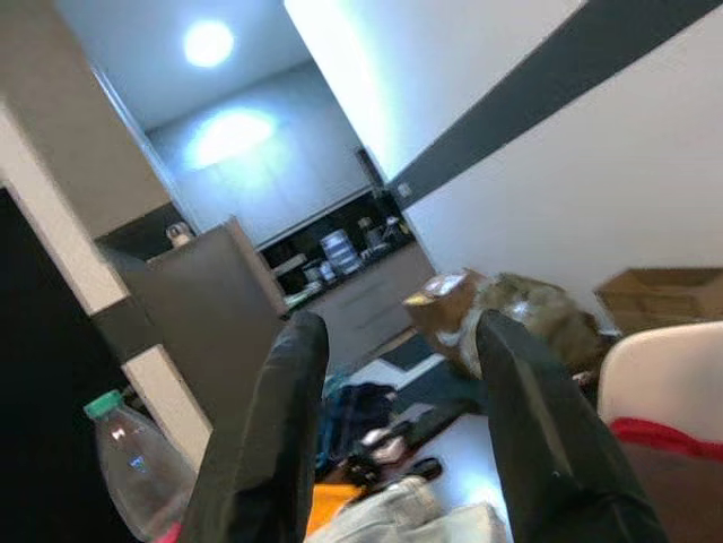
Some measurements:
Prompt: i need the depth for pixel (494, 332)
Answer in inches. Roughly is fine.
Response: 4 inches

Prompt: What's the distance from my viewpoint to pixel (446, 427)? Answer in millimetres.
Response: 626 millimetres

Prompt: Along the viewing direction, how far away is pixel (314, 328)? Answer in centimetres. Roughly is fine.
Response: 10 centimetres

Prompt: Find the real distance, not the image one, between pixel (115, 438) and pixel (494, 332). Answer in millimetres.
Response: 515 millimetres

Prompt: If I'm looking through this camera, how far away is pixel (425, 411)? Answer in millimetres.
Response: 685 millimetres

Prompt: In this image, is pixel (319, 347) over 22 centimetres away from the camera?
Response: no

